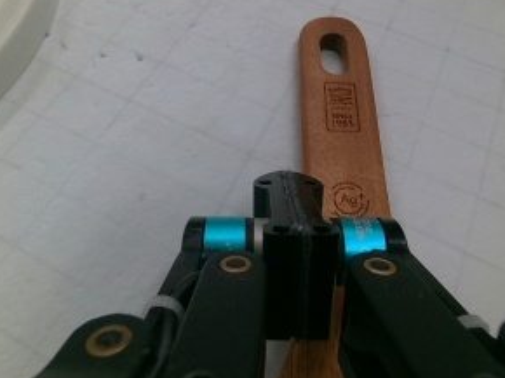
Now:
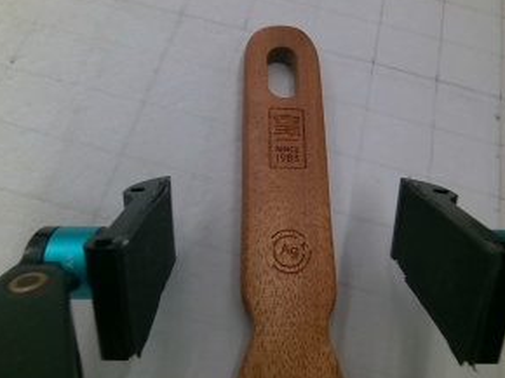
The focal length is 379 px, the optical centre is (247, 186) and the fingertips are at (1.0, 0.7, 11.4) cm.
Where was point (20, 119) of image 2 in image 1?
[192, 70]
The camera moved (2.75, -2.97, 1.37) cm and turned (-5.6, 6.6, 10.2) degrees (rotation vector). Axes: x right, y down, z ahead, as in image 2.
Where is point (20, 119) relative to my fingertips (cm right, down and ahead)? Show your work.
Same point in image 1: (192, 70)
Lens distortion: small
With the camera's turn undone = (192, 70) rotated by (5.6, -6.6, -10.2) degrees = (119, 41)
Shift in x = 119 - 20 = 99 px
Pixels from centre = 119 - 247 = -128 px
Depth = (focal length · move right - pixels from centre · move ahead) / shift = (379 · 2.75 - (-128) · 1.37) / 99 = (1042.25 - (-175.36)) / 99 = 1217.61 / 99 = 12.3 cm
Right of the camera = (x - centre x) · depth / focal length = (20 - 247) · 12.3 / 379 = -7.4 cm
Down from the camera = (y - centre y) · depth / focal length = (119 - 186) · 12.3 / 379 = -2.2 cm
Offset = (right, down, depth) - fingertips = (-7.4, -2.2, 12.3) - (1.0, 0.7, 11.4) = (-8.4, -2.9, 0.9) cm
Between the fingers? no
